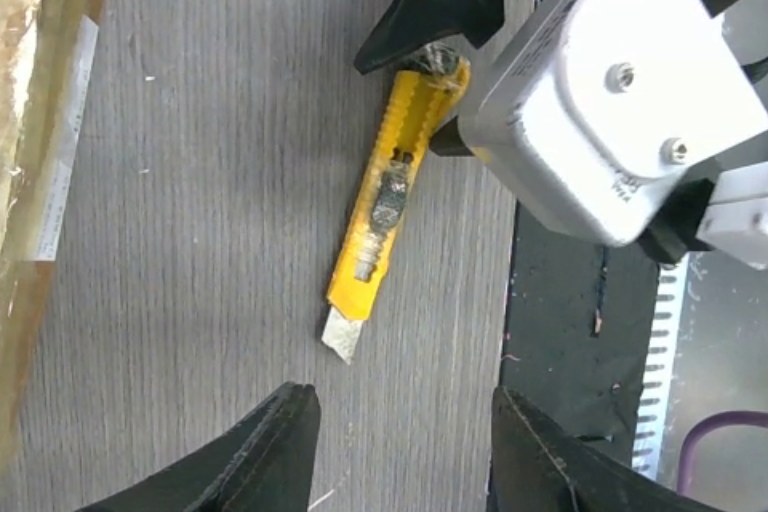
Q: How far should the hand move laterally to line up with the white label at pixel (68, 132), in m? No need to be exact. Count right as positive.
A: -0.10
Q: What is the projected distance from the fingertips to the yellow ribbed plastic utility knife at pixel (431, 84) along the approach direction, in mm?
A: 175
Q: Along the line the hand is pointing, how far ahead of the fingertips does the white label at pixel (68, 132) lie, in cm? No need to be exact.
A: 9
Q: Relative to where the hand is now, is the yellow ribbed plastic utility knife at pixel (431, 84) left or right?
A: right
